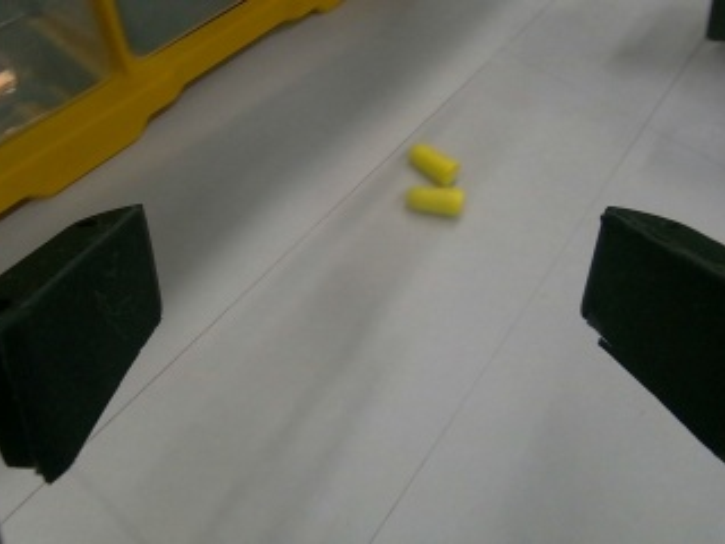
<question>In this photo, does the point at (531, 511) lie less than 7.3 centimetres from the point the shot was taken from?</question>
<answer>no</answer>
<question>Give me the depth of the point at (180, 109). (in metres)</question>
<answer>0.236 metres</answer>
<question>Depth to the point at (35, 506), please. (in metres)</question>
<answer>0.143 metres</answer>
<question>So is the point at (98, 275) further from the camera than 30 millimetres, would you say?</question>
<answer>yes</answer>
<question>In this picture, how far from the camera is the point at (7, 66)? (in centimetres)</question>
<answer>21.9 centimetres</answer>
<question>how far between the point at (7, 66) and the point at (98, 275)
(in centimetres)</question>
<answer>21.5 centimetres</answer>
